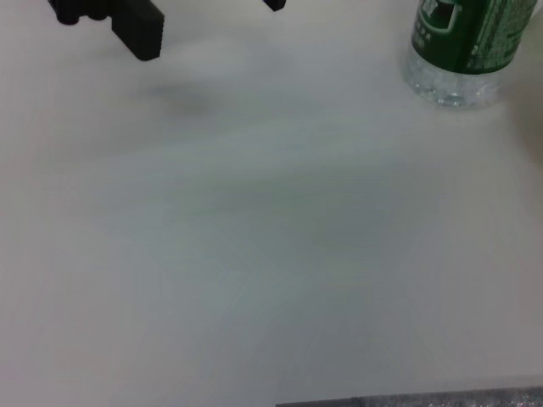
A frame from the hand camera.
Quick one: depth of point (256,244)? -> 25.3 centimeters.
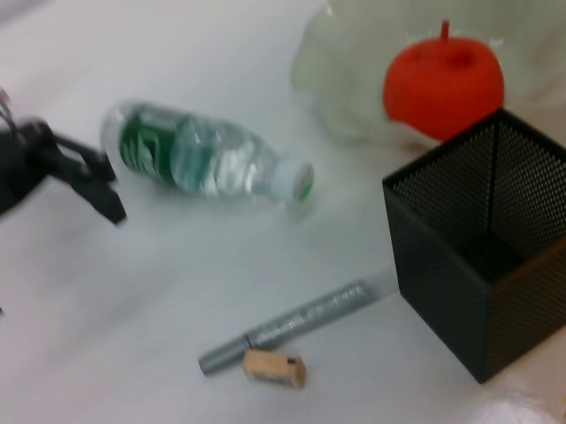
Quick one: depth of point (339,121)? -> 38.5 centimeters.
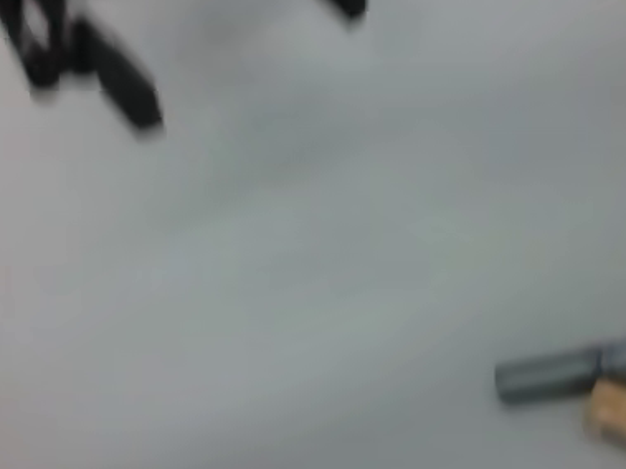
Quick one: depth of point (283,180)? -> 38.5 centimeters.
